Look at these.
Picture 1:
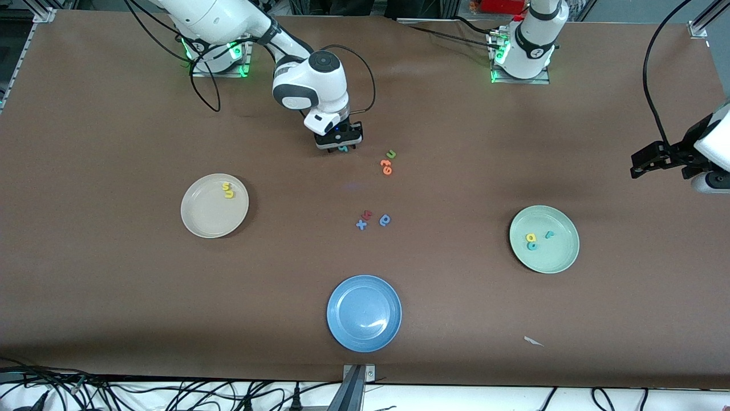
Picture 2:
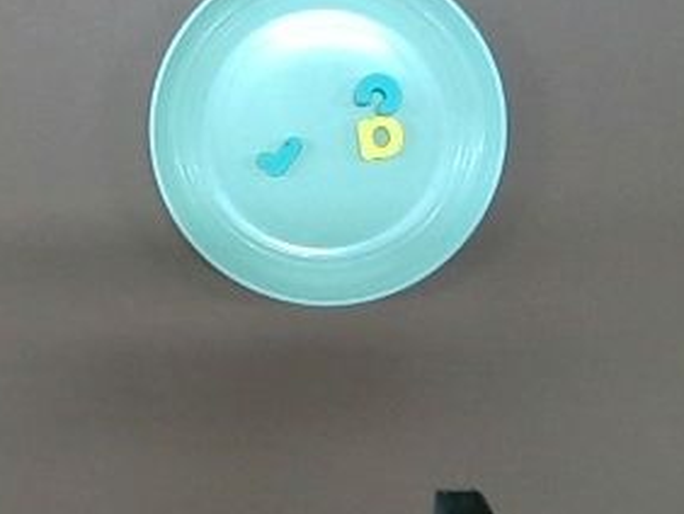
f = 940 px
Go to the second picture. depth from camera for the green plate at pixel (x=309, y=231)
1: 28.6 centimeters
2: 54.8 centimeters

2: 54.8 centimeters

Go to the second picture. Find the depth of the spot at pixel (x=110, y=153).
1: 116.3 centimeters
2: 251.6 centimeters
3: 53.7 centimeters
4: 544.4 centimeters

3: 53.7 centimeters

